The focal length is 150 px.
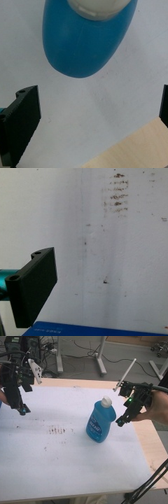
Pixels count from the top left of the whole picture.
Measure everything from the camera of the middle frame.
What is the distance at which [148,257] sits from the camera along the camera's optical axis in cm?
24.5

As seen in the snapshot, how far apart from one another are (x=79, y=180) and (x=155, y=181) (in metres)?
0.12

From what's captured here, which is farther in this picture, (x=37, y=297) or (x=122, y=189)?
(x=122, y=189)

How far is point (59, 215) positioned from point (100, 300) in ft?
0.55

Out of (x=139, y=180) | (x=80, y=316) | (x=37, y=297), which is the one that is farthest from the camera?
(x=80, y=316)

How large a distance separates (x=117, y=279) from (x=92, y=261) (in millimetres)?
54

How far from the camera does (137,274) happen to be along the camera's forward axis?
25.2 cm

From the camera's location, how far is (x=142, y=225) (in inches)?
9.56

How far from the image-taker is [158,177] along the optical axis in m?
0.23

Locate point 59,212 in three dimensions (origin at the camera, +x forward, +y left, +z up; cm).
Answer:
(27.4, 4.2, 6.9)

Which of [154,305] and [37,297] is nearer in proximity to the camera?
[37,297]

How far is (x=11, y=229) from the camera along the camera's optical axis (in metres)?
0.30

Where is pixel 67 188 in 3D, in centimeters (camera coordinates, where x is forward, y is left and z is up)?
(26.6, 2.7, 10.9)

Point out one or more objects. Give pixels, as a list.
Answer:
- box (96, 331)

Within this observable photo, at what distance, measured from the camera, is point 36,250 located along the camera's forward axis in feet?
0.95

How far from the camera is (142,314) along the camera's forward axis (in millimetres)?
256

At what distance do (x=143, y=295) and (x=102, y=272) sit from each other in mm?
82

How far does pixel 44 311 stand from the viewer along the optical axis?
0.977 ft
